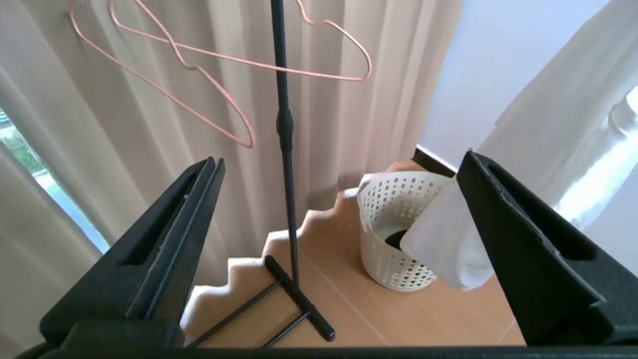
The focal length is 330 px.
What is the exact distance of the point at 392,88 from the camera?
4.216 feet

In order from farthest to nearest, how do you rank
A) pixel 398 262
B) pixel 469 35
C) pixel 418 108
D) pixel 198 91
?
pixel 418 108, pixel 469 35, pixel 398 262, pixel 198 91

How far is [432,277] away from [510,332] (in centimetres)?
35.0

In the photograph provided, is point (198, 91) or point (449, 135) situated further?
point (449, 135)

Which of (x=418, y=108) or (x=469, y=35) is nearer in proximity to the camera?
(x=469, y=35)

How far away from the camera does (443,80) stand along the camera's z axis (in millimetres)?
1434

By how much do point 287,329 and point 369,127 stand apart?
0.839m

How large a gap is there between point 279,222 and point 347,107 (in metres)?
0.559

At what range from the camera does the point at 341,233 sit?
147.0 centimetres

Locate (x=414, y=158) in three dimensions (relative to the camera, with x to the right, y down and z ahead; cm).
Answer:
(53.4, -11.5, 177.0)

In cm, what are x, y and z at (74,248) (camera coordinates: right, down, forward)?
(-53.9, 15.6, 72.3)

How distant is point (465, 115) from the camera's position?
1.431m

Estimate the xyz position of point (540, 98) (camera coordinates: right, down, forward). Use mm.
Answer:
(351, -126, 504)

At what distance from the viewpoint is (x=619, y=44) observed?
41.0cm

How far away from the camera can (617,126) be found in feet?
1.389

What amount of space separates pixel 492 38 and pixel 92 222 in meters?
1.391

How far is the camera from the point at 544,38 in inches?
42.42

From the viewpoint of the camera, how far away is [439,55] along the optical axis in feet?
4.345

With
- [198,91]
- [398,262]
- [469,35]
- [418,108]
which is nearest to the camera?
[198,91]

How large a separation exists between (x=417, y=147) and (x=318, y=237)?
73.1 centimetres

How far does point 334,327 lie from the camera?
118.2 centimetres

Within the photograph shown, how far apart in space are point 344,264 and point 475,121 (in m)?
0.837
